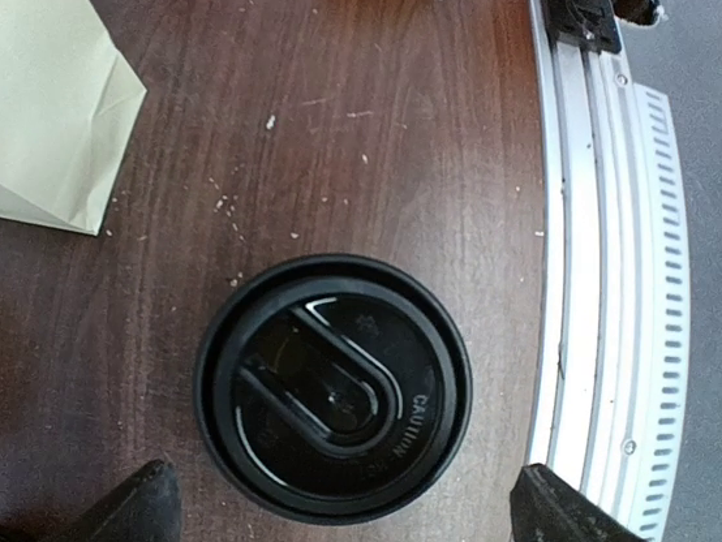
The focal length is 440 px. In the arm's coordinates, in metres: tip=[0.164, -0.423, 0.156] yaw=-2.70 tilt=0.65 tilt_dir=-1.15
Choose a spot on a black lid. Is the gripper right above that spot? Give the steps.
Black lid: pixel (332, 377)
Where the gripper would land: (346, 468)
Error right in the image ≈ -0.004 m
Error up in the image ≈ 0.027 m
Image right, in the arm's axes = (cos(yaw), sin(yaw)) = (cos(-2.70), sin(-2.70)) = (-0.904, -0.427)
Image up, in the arm's axes = (-sin(yaw), cos(yaw)) = (0.427, -0.904)
Move = error right · image right + error up · image up = -0.004 · (-0.904, -0.427) + 0.027 · (0.427, -0.904) = (0.015, -0.023) m
Goal = tip + move = (0.164, -0.423) + (0.015, -0.023) = (0.179, -0.446) m
Distance to move = √(0.015² + (-0.023)²) = 0.027 m
Lined up (within 0.02 m)? 0.027 ≥ 0.02, so no
